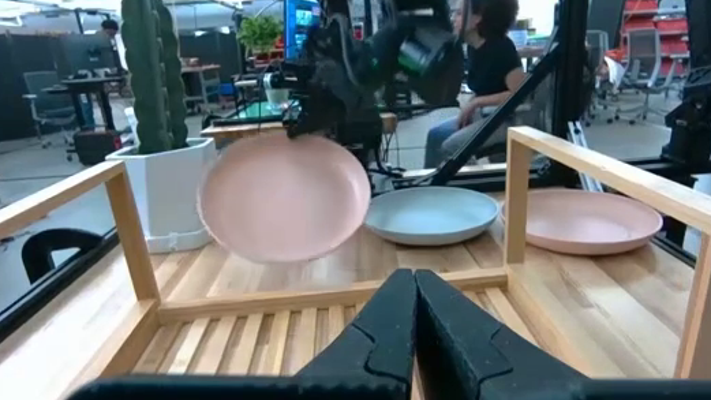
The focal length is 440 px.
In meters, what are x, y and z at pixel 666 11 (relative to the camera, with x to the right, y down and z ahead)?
(3.012, -1.826, 4.142)

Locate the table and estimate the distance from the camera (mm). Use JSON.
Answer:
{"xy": [463, 365], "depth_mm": 63}

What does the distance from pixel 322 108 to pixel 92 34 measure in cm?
478.7

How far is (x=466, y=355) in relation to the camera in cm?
6.3

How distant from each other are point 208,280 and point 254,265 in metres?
0.058

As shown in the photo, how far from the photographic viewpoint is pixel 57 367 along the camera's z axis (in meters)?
0.403

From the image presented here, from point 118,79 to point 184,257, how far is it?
4.244 metres

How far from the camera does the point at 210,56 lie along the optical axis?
4.156m

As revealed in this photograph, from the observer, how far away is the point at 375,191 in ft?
2.480

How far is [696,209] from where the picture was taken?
0.197m

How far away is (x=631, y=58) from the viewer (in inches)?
166.44

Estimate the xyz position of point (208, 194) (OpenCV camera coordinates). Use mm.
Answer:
(-174, -6, 532)

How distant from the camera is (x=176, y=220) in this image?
2.031 feet

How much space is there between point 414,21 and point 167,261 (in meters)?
0.444

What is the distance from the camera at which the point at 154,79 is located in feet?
1.927

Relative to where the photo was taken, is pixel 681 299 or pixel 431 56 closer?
pixel 681 299

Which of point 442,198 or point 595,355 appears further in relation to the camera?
point 442,198

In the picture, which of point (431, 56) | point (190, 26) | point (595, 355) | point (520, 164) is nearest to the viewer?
point (595, 355)
